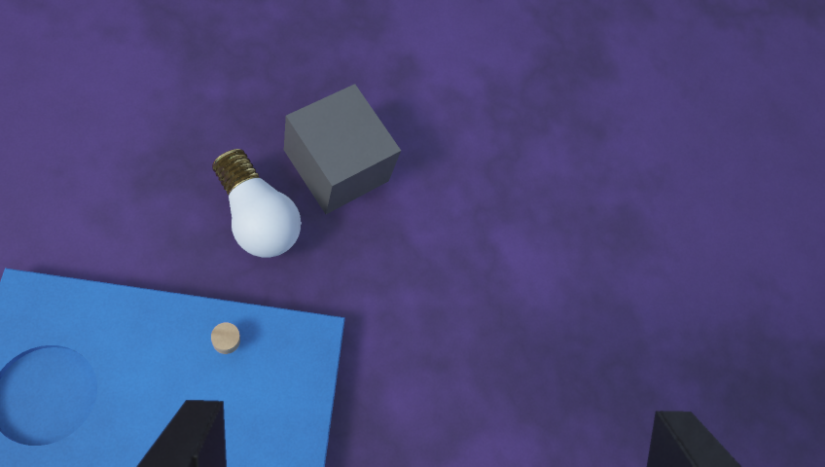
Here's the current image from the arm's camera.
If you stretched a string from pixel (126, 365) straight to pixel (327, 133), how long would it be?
10.6 cm
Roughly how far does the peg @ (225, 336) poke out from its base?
0.8 cm
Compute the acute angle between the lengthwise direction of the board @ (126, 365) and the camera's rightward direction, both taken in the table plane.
6 deg
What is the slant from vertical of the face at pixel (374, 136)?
90 deg
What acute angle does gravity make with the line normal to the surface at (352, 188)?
90 deg
